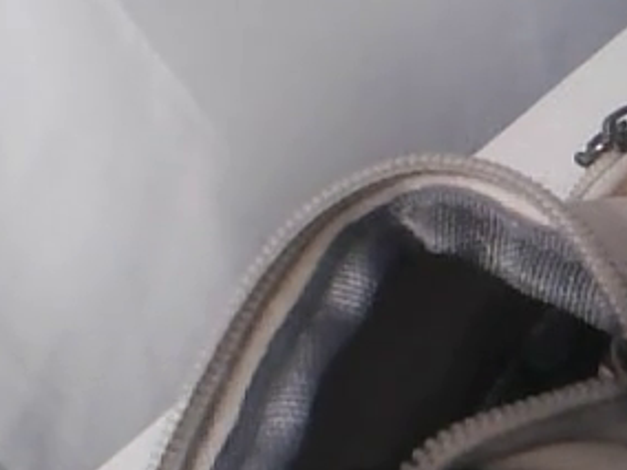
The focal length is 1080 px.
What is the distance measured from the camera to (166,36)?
16.57 inches

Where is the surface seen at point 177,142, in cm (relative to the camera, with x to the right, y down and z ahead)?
(-5.4, -3.7, 44.5)

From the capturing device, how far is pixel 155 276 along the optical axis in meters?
0.470

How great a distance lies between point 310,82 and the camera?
46.2 centimetres

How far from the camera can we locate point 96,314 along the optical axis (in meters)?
0.466

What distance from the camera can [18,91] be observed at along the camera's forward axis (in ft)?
1.331

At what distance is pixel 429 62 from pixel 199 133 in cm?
11.2

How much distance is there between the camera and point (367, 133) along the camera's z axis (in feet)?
1.608

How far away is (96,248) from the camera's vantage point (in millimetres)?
451

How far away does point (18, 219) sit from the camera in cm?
42.9

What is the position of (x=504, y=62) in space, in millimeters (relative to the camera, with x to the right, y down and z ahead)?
(90, -82, 512)

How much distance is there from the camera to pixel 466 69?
1.646 ft

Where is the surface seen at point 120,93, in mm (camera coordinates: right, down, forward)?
(-73, -54, 423)
